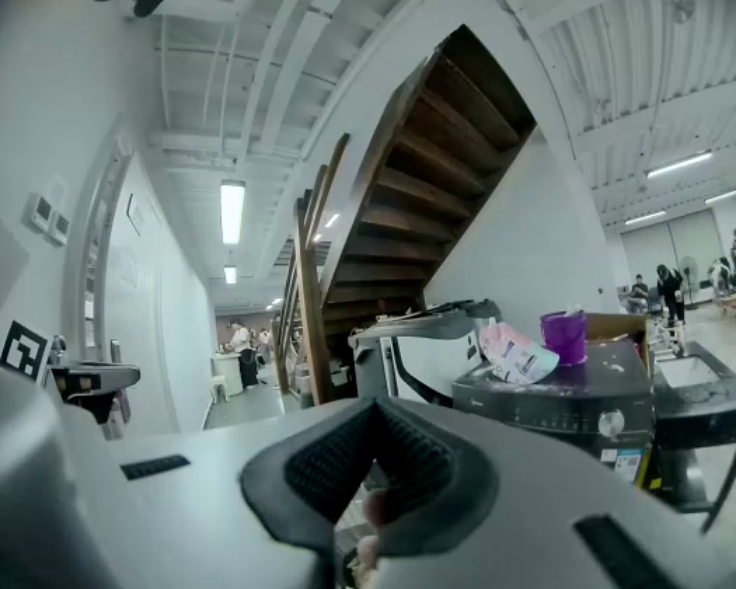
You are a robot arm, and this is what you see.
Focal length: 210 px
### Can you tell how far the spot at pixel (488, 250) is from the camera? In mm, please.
1758 mm

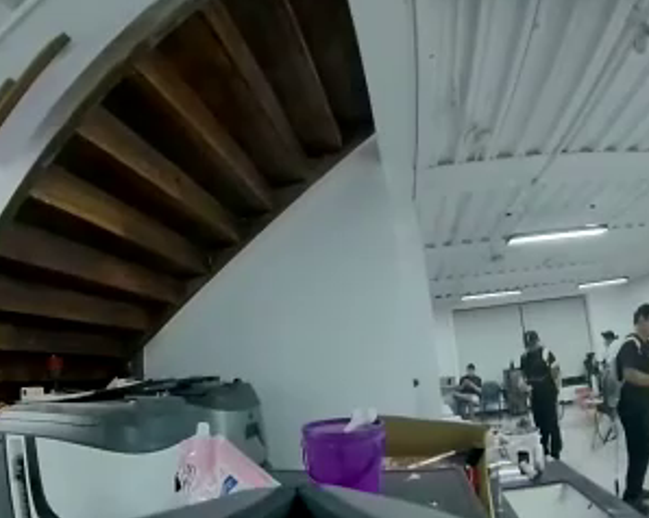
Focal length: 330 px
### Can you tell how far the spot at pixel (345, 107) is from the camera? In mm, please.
1823 mm

